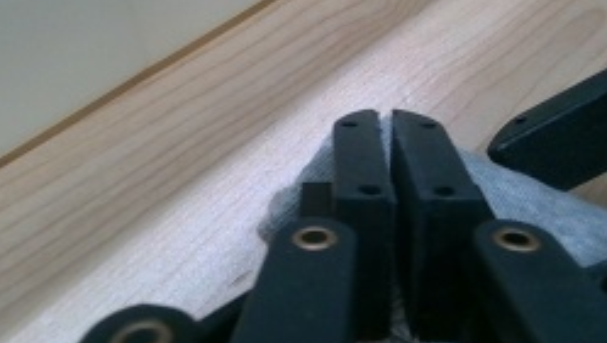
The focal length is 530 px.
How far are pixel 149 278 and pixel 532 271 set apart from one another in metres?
0.09

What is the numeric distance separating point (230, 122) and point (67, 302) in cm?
6.2

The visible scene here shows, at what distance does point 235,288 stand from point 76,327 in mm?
35

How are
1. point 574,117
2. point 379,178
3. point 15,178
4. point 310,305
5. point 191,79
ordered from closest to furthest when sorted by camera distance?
point 310,305 < point 379,178 < point 574,117 < point 15,178 < point 191,79

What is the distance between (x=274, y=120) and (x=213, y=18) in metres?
0.04

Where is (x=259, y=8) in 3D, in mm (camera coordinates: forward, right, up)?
(183, -15, 58)

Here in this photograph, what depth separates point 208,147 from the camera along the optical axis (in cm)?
15.0

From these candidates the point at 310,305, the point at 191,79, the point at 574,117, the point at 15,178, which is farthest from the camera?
the point at 191,79

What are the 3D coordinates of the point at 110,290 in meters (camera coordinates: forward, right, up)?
(0.127, -0.044, -0.027)

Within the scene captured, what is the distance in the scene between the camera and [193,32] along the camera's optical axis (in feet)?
0.54

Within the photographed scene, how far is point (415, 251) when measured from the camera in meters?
0.08

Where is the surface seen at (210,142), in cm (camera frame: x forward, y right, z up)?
(15.1, -2.6, 0.9)

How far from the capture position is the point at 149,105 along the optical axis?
158mm

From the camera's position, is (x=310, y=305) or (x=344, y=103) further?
(x=344, y=103)

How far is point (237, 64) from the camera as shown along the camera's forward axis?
0.551 ft

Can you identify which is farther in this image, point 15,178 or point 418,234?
point 15,178

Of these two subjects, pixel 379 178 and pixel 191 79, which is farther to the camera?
pixel 191 79

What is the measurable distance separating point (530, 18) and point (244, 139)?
113 millimetres

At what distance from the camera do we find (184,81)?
0.16m

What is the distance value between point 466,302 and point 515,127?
0.06 metres

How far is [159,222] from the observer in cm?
13.7

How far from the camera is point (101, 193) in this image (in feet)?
0.46

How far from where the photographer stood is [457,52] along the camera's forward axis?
17.2 centimetres
